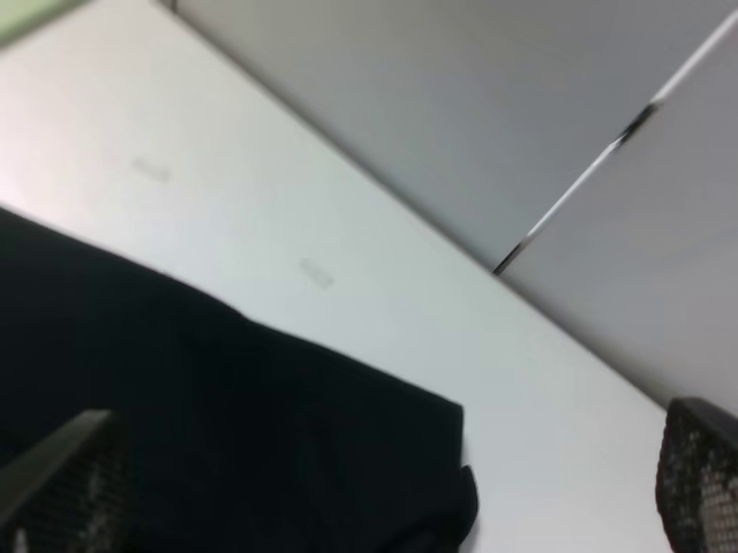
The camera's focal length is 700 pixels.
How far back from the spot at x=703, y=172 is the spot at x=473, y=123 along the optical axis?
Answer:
8.2 centimetres
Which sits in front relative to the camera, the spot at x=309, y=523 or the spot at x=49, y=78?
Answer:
The spot at x=309, y=523
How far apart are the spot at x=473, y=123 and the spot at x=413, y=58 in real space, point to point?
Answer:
7.0 centimetres
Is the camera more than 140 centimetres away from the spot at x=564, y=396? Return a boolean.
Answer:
False
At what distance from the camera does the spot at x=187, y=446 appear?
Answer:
46.0 centimetres
